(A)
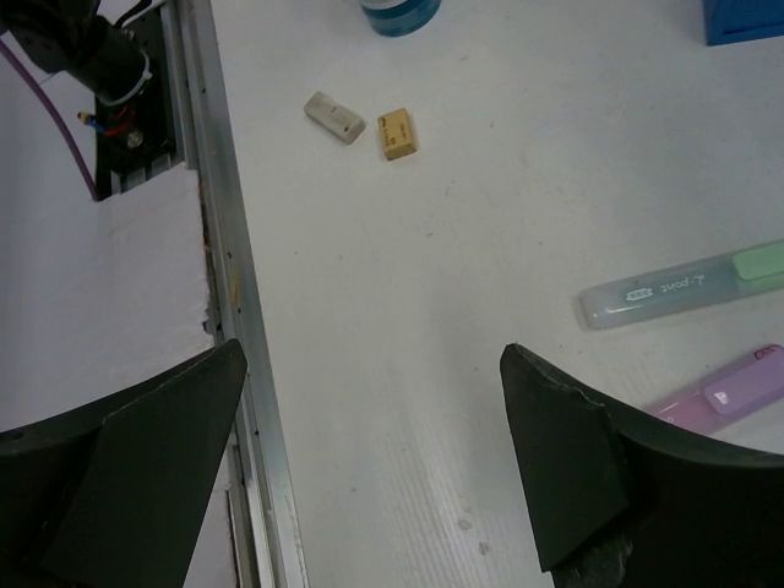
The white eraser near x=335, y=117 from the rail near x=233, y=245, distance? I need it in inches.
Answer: approx. 5.2 in
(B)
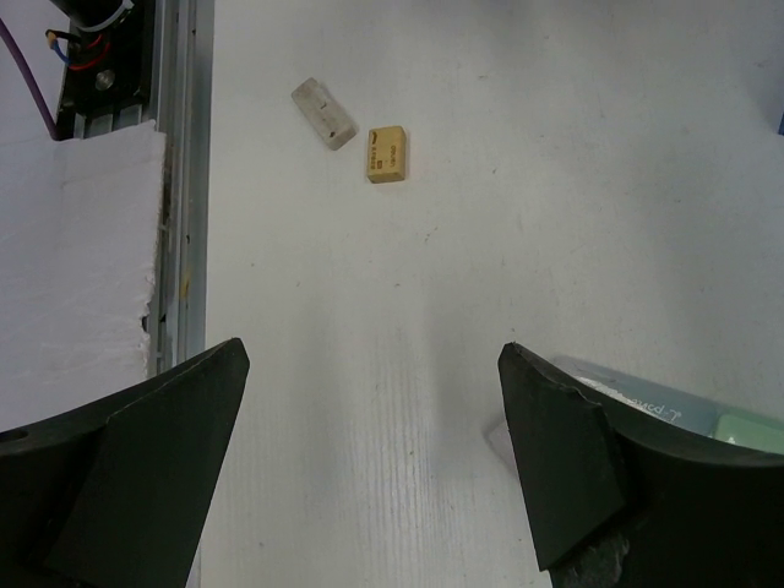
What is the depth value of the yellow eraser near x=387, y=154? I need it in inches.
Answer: approx. 11.7 in
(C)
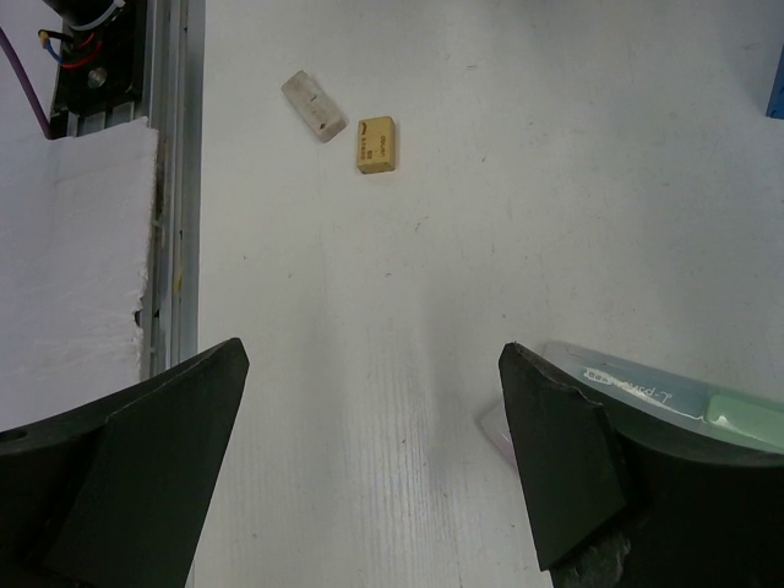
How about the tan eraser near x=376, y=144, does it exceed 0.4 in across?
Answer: yes
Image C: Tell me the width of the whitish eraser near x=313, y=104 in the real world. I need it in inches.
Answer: approx. 0.9 in
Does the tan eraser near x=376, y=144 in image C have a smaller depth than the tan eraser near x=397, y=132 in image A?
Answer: yes
